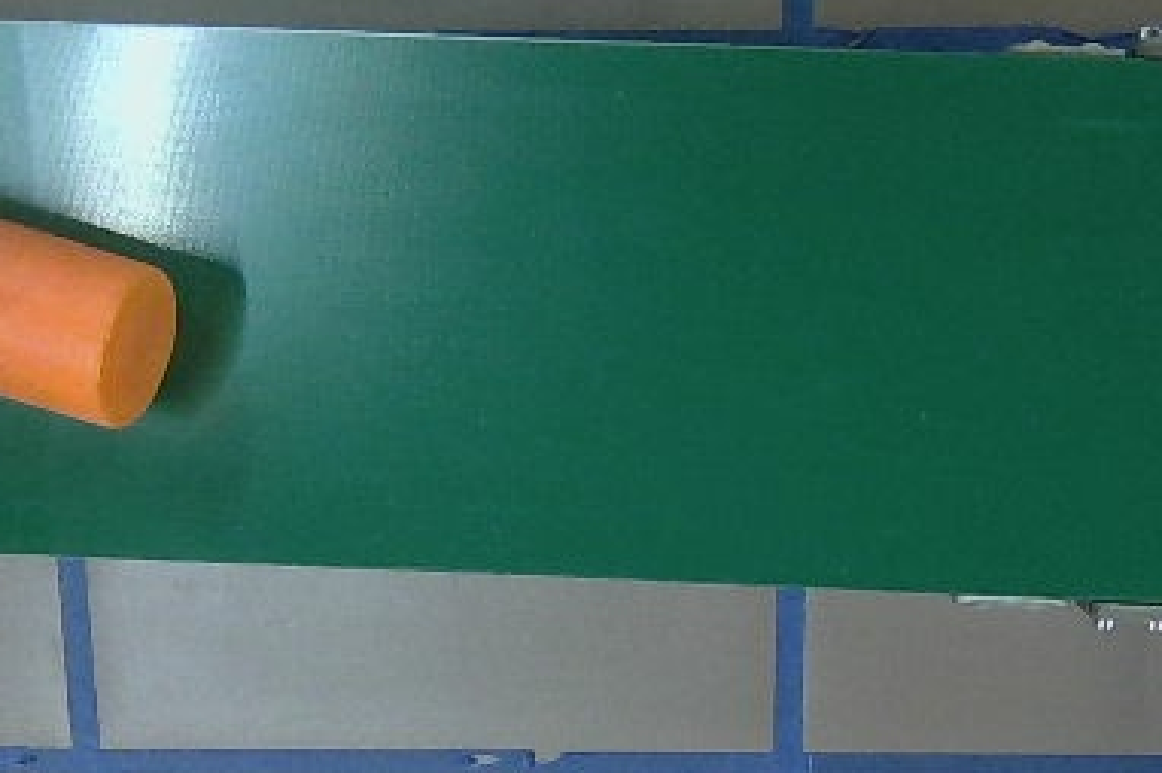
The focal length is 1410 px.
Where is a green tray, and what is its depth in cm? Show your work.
Position in the image: (542, 305)
Edges: (564, 573), (585, 44)
Span in pixels = √((585 − 564)² + (573 − 44)²) = 529 px
Real span ≈ 14.6 cm
Distance from the camera = focal length × real span ÷ span in pixels = 1410 × 14.6 ÷ 529 = 38.9 cm
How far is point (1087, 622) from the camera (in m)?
0.48
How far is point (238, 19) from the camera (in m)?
0.45
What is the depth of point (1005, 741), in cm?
48.9
